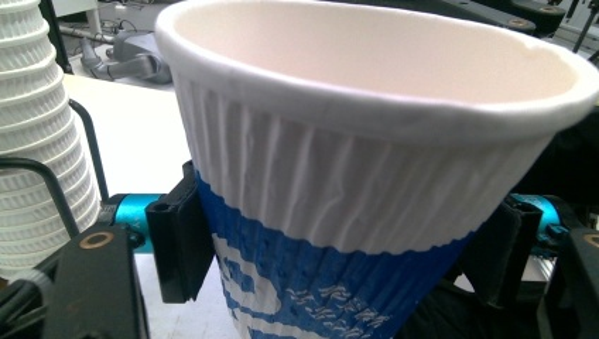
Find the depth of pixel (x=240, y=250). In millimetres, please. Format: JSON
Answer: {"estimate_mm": 73}
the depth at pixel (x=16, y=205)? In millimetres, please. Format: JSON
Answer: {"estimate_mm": 192}
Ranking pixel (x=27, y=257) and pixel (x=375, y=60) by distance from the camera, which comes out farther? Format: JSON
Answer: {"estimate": "pixel (x=27, y=257)"}
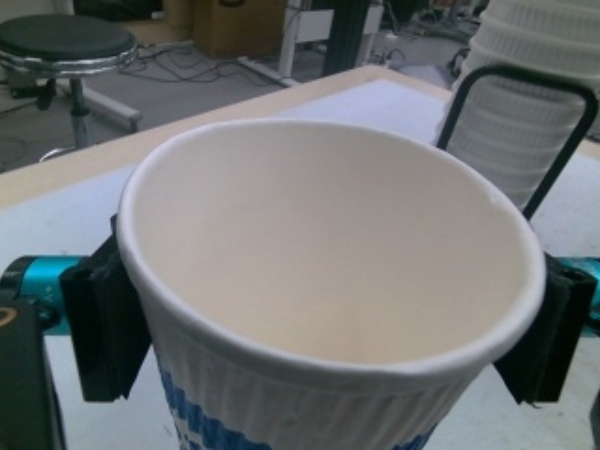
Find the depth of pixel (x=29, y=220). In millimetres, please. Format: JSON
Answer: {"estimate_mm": 256}
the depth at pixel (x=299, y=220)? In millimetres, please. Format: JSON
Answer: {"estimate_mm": 99}
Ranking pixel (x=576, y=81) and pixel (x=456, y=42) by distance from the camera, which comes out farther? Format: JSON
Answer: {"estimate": "pixel (x=456, y=42)"}
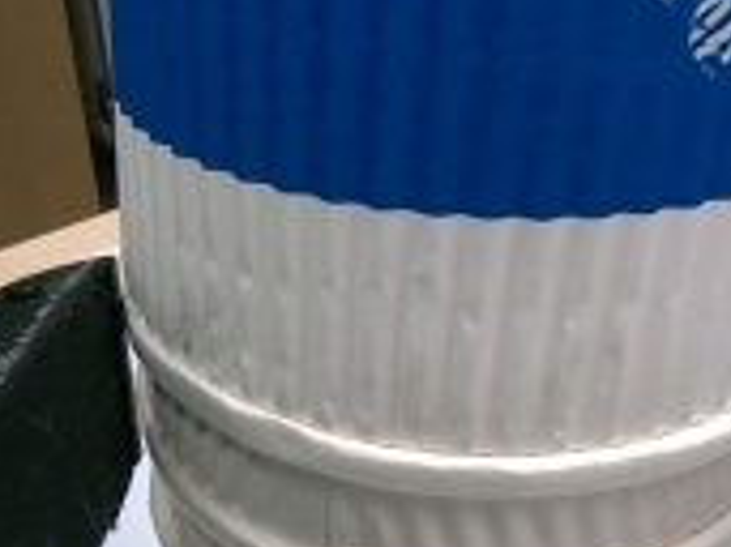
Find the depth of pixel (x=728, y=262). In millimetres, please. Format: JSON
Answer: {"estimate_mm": 66}
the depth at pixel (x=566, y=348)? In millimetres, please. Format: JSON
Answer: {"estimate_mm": 64}
